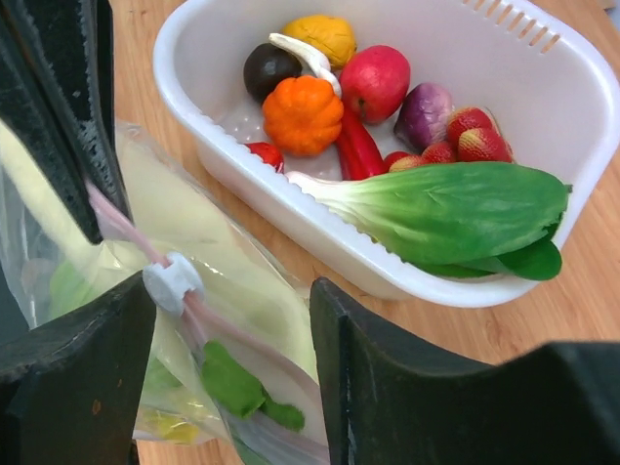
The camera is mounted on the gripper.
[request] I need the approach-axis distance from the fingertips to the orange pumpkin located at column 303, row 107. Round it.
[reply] 27 centimeters
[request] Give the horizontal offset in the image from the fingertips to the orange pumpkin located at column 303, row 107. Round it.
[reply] right by 6 centimeters
